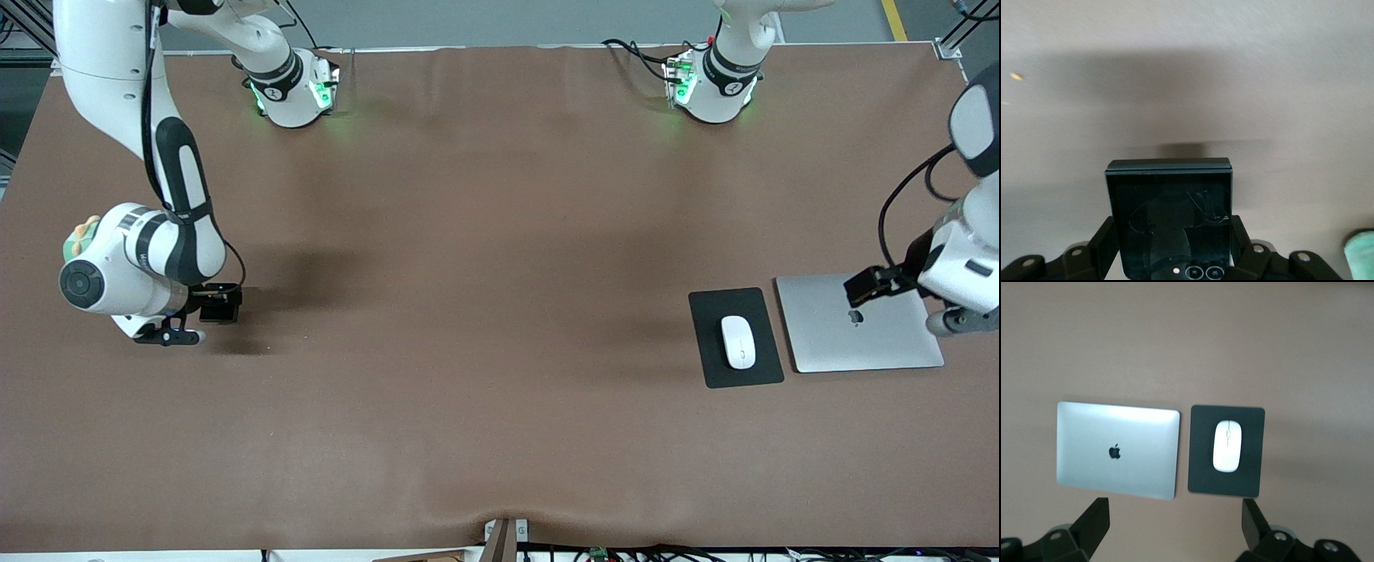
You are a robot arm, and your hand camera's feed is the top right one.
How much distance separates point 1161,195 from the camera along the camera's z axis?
4.97 inches

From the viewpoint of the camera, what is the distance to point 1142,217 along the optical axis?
5.15 inches

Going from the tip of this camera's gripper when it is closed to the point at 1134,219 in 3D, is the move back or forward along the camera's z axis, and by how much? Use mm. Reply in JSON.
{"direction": "back", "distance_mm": 32}

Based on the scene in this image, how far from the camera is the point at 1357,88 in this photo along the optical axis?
0.151 meters

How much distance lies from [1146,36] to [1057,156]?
0.356ft

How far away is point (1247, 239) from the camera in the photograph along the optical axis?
12.1 centimetres

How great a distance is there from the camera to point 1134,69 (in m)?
0.146

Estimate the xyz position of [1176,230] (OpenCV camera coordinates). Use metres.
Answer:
(-0.007, 0.053, 0.132)

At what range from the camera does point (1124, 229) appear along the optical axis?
0.133 m

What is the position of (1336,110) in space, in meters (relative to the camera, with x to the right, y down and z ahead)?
(0.103, -0.021, 0.156)

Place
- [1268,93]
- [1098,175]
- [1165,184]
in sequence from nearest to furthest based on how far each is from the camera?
[1165,184], [1268,93], [1098,175]

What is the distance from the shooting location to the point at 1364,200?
183mm

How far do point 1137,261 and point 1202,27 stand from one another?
0.150 meters

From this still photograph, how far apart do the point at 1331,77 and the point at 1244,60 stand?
0.060 m

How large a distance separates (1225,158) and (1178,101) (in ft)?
0.170

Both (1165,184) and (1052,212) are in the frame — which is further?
(1052,212)

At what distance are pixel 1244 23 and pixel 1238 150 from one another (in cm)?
8.5

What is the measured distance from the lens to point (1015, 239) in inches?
7.72

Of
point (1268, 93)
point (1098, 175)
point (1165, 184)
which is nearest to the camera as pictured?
point (1165, 184)

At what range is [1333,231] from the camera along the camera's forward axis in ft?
0.637

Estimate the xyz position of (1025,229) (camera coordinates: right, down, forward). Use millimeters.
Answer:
(-141, 76, 192)

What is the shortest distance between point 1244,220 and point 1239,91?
0.357 feet

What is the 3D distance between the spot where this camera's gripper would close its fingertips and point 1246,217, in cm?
6.4

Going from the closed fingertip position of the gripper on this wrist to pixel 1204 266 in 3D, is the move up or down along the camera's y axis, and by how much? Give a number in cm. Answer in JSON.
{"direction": "down", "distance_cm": 1.8}

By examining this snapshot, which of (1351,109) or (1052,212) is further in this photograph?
(1052,212)

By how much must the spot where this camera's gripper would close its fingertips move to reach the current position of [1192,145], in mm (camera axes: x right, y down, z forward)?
(13, -56, 2)

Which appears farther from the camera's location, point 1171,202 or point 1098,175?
point 1098,175
